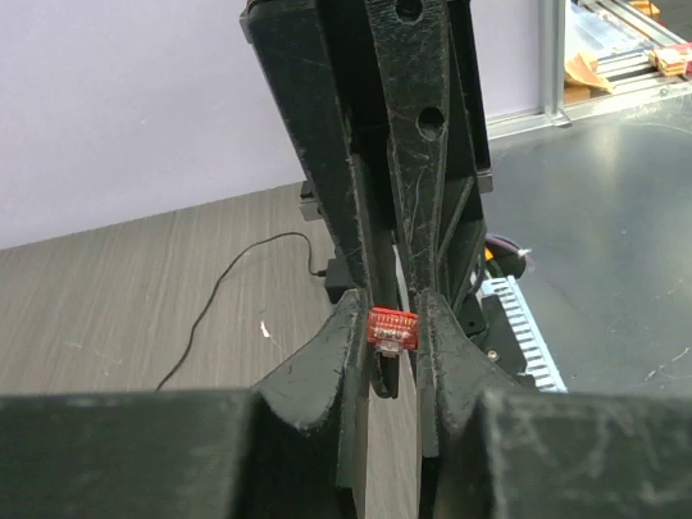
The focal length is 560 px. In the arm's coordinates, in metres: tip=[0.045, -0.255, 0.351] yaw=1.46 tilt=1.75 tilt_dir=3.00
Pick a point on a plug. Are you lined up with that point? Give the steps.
Plug: pixel (392, 327)
Spot straight below the gripper: below the image
Gap right in the image ≈ 0.001 m
Gap up in the image ≈ -0.007 m (as if seen from straight overhead; perspective puts the point's pixel above the landing spot)
Image right, in the arm's axes = (cos(yaw), sin(yaw)) = (cos(1.46), sin(1.46)) = (0.111, 0.994)
Image up, in the arm's axes = (-sin(yaw), cos(yaw)) = (-0.994, 0.111)
Move = gap right × image right + gap up × image up = 0.001 × (0.111, 0.994) + (-0.007) × (-0.994, 0.111) = (0.007, 0.000) m
Goal = tip + move = (0.045, -0.255) + (0.007, 0.000) = (0.052, -0.255) m
Distance to move = √(0.007² + 0.000²) = 0.007 m
Lined up (within 0.02 m)? 0.007 < 0.02, so yes
